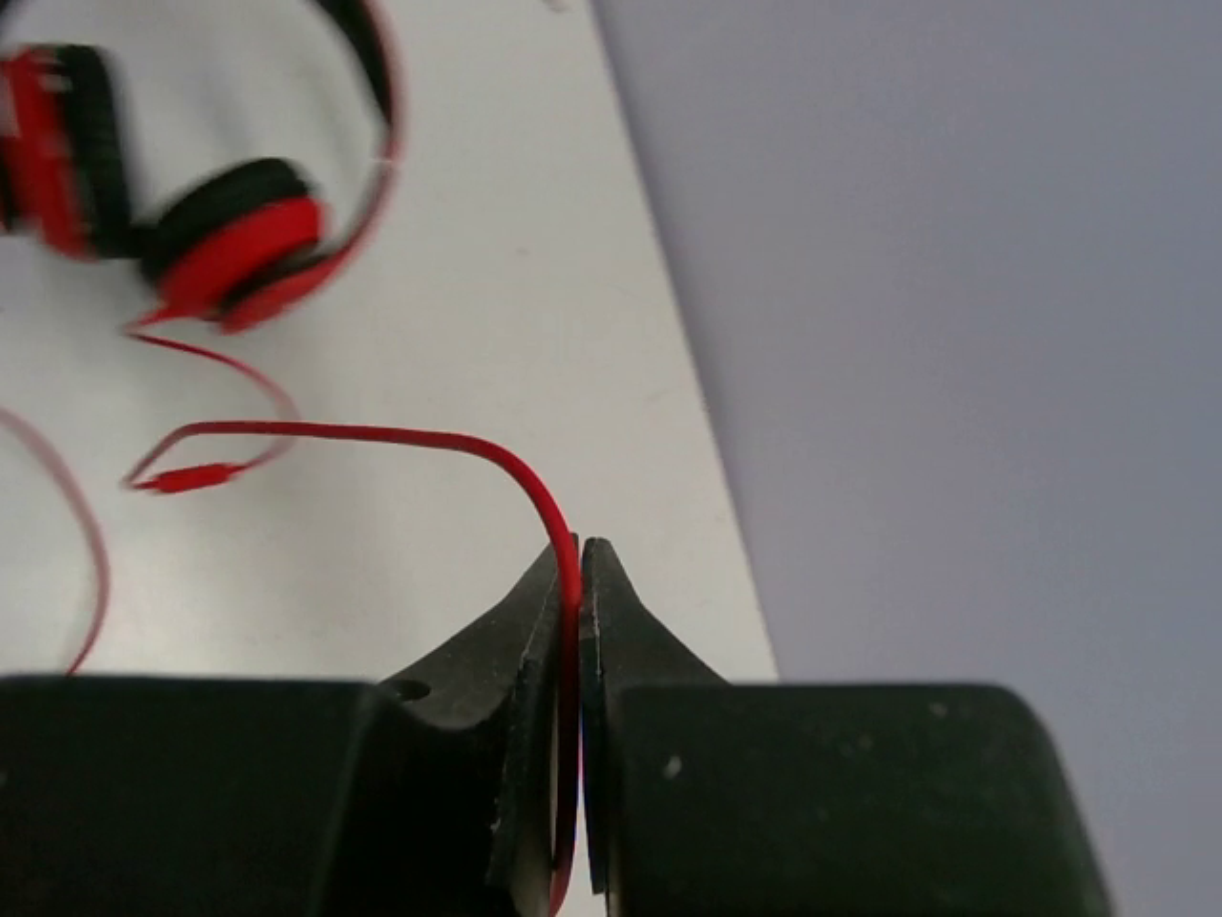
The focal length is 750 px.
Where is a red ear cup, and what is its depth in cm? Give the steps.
Pixel: (252, 220)
Endpoints: (154, 287), (306, 185)
Size in pixels = √((306 - 154)² + (287 - 185)²) = 183 px
Real size ≈ 8.5 cm
Depth = focal length × real size / size in pixels = 750 × 8.5 / 183 = 34.8 cm
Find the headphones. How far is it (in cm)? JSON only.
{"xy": [231, 256], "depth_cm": 34.2}
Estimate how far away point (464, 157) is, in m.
0.613
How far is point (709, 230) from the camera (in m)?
0.677
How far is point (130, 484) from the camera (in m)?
0.414
